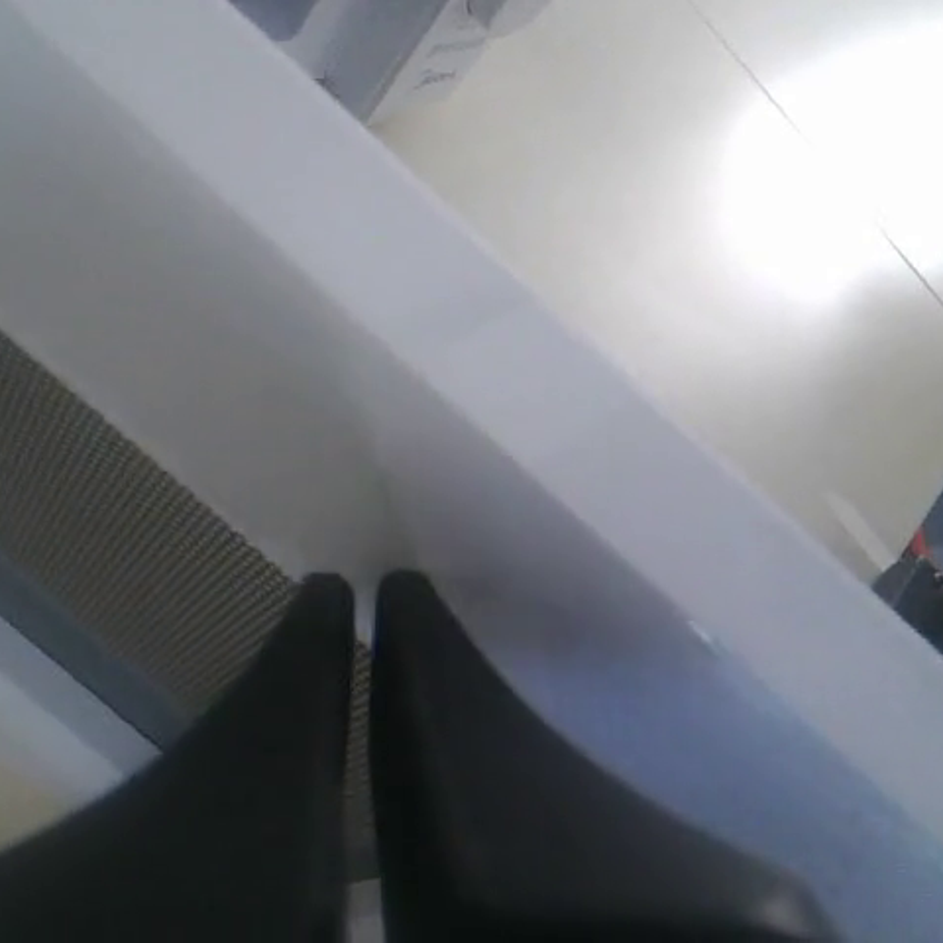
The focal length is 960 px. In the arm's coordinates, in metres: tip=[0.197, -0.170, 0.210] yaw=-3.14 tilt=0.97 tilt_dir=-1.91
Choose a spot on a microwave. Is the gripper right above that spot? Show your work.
Microwave: at (384, 57)
Where the gripper would land: (58, 872)
Offset right in the image ≈ 0.071 m
Offset up in the image ≈ 0.324 m
Image right, in the arm's axes = (cos(yaw), sin(yaw)) = (cos(-3.14), sin(-3.14)) = (-1.000, -0.002)
Image up, in the arm's axes = (-sin(yaw), cos(yaw)) = (0.002, -1.000)
Move = offset right · image right + offset up · image up = 0.071 · (-1.000, -0.002) + 0.324 · (0.002, -1.000) = (-0.070, -0.324) m
Goal = tip + move = (0.197, -0.170) + (-0.070, -0.324) = (0.127, -0.494) m
Distance to move = √((-0.070)² + (-0.324)²) = 0.331 m
Lined up (within 0.02 m)? 0.331 ≥ 0.02, so no
